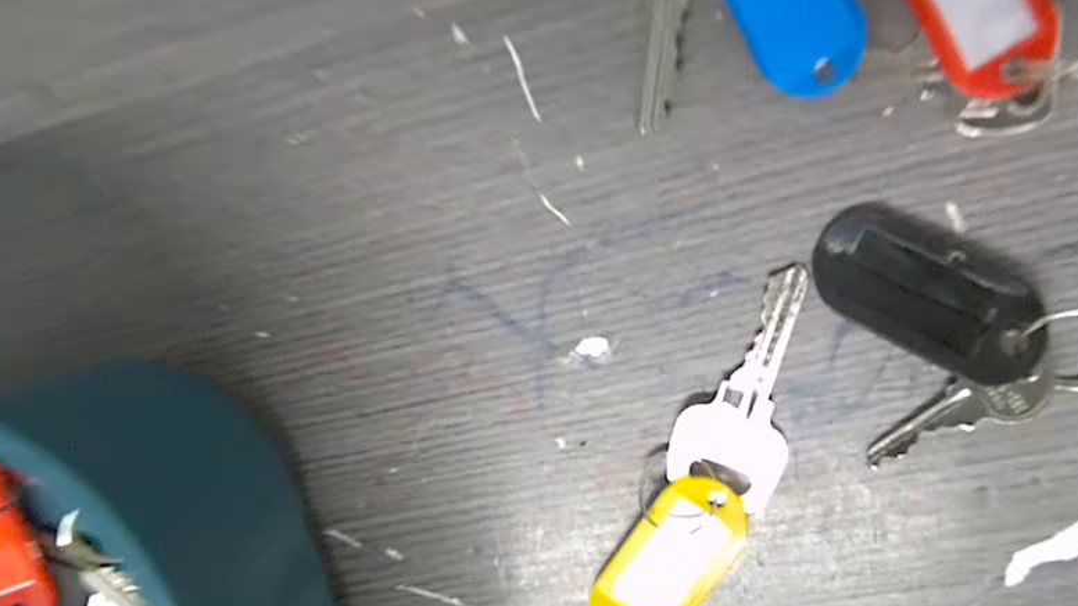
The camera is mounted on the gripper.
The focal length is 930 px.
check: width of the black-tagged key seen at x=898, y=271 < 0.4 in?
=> Nope
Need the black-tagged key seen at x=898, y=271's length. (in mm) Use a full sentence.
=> Measured end to end, the black-tagged key seen at x=898, y=271 is approximately 49 mm.
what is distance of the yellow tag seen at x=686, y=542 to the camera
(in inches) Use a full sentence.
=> The estimated depth of the yellow tag seen at x=686, y=542 from the camera is 8.4 in.
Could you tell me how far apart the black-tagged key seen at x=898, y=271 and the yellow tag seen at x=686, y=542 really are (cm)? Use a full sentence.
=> distance from the black-tagged key seen at x=898, y=271 to the yellow tag seen at x=686, y=542 is roughly 7.5 cm
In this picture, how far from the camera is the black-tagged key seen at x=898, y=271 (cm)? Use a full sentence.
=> From the viewpoint of this photo, the black-tagged key seen at x=898, y=271 is 19.2 cm away.
